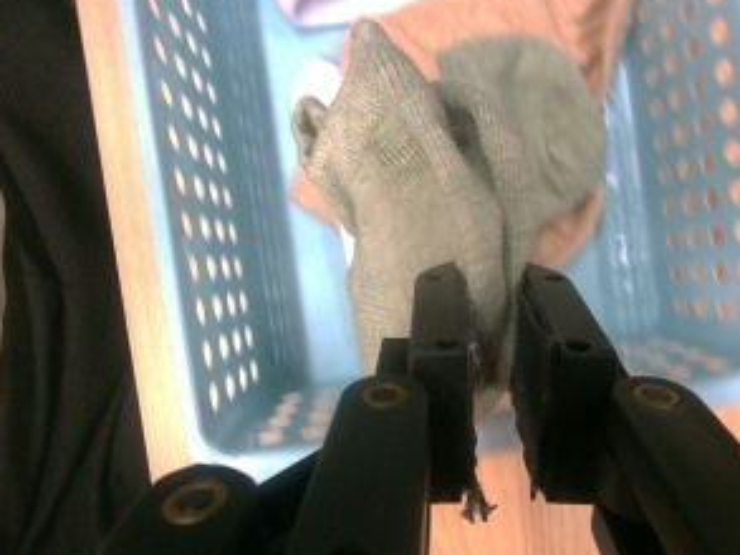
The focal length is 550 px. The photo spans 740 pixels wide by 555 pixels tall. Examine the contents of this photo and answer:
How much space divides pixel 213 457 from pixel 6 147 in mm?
192

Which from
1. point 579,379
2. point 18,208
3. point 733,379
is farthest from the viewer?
point 18,208

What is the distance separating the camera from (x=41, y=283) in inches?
11.30

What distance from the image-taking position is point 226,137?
0.805 feet

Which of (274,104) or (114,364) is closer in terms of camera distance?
(274,104)

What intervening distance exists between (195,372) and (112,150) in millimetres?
130

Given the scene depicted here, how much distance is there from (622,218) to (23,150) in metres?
0.284

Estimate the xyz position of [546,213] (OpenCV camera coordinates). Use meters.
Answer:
(0.076, -0.028, 0.230)

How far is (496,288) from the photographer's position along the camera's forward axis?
97 millimetres

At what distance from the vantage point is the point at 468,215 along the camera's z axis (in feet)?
0.317

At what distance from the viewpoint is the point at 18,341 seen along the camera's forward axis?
28.5cm

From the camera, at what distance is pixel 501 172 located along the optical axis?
9.8 centimetres

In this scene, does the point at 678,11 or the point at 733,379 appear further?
the point at 678,11

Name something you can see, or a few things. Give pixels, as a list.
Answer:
- grey-green sock (430, 185)

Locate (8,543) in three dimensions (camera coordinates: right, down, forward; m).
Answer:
(-0.191, 0.143, 0.312)

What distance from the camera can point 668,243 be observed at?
23.7cm

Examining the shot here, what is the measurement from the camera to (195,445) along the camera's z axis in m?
0.180

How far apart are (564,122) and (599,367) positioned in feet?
0.573
